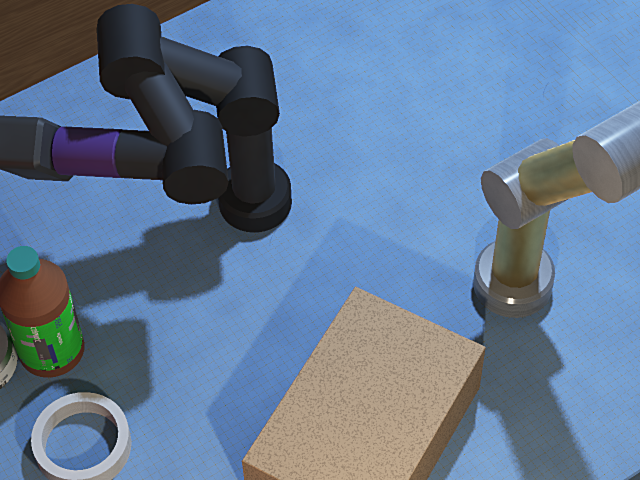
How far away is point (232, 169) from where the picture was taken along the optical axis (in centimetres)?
160.4

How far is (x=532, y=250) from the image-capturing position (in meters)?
1.517

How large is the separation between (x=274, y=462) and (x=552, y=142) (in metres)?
0.403

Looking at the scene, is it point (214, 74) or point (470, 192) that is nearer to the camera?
point (214, 74)

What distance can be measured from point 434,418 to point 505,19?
59.9 cm

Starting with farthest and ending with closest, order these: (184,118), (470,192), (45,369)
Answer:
(470,192)
(45,369)
(184,118)

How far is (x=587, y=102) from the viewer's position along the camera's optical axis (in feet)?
5.749

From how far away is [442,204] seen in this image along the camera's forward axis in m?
1.675

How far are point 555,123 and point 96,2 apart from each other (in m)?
1.403

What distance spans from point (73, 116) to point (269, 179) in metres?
0.281

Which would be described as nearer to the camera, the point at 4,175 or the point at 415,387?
the point at 415,387

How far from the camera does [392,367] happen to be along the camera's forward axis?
1.464 m

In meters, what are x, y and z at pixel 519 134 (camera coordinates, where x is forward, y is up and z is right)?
(1.728, 0.121, 0.228)

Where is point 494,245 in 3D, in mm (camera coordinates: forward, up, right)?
(1601, -6, 185)

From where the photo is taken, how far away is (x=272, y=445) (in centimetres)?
141.9

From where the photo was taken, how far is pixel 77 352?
155.6cm

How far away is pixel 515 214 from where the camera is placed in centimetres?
143.7

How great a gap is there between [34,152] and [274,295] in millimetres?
320

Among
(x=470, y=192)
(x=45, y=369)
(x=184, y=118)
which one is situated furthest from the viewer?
(x=470, y=192)

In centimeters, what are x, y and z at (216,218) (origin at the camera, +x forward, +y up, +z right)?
(166.9, 2.4, -11.4)

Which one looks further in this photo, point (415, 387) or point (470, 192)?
point (470, 192)

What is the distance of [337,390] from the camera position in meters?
1.451

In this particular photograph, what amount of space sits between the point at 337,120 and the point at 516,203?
37.5cm
